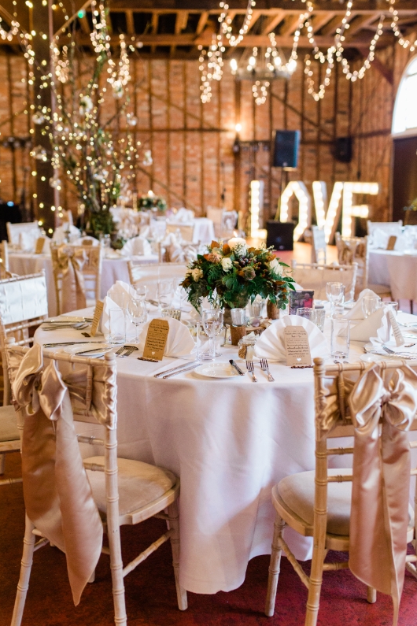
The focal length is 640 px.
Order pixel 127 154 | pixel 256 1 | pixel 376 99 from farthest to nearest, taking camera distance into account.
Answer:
1. pixel 376 99
2. pixel 256 1
3. pixel 127 154

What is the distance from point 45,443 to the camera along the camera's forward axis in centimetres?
200

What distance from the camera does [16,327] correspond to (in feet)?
10.6

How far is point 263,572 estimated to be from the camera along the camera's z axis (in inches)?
101

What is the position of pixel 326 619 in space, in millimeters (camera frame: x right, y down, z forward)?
(422, 1088, 2297)

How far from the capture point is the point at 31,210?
15.2 m

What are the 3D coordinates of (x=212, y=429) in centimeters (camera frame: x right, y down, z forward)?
(1, 40, 220)

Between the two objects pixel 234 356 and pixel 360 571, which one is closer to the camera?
pixel 360 571

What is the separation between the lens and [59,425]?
1.90 meters

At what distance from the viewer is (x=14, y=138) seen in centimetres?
1492

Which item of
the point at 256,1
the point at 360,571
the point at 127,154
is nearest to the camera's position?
the point at 360,571

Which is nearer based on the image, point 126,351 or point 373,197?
point 126,351

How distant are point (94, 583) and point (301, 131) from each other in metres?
14.7

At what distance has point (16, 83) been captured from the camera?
48.5ft

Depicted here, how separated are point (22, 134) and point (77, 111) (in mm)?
9917

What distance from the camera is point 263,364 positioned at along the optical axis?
2.35 meters

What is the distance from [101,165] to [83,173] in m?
0.18

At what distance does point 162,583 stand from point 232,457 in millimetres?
666

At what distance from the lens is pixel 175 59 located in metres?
15.1

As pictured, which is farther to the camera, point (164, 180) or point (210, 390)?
point (164, 180)

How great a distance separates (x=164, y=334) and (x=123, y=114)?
46.3 ft

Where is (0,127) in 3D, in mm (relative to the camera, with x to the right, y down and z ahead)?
(-4969, -4417, 15251)

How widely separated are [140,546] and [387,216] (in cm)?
1198
